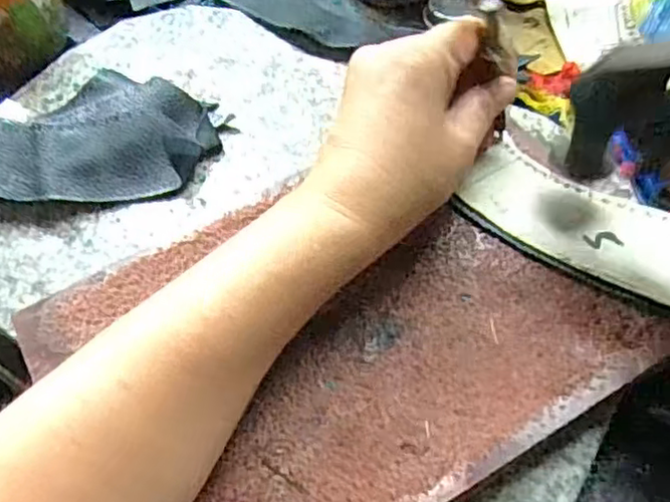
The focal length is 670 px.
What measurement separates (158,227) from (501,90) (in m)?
0.194

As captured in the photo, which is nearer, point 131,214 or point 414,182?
point 414,182

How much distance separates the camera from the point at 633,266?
31.0 cm

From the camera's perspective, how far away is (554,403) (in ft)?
0.916

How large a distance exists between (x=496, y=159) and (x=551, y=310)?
0.295ft

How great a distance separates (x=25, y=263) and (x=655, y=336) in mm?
317

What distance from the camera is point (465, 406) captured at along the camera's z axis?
0.280 meters

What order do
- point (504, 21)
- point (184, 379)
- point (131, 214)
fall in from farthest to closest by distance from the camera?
point (504, 21) > point (131, 214) > point (184, 379)

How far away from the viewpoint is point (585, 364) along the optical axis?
28.9 centimetres

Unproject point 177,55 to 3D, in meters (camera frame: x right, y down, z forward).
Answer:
(-0.107, -0.132, 0.455)

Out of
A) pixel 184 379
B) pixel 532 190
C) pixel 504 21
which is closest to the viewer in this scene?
pixel 184 379

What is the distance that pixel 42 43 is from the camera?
18.19 inches

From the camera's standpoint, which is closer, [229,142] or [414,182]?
[414,182]

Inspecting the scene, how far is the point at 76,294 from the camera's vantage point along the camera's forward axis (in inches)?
12.66

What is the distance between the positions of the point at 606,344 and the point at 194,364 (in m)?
0.177

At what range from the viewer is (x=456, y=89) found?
305 millimetres

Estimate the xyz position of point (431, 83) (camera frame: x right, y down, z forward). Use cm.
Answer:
(4.0, -7.0, 28.3)

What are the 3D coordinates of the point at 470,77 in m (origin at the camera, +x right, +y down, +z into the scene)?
(0.061, -0.079, 0.309)

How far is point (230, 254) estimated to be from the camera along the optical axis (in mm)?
269

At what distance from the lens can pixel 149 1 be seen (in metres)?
0.501

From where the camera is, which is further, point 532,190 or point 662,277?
point 532,190

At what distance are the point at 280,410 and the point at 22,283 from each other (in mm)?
169

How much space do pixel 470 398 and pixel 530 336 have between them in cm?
4.1
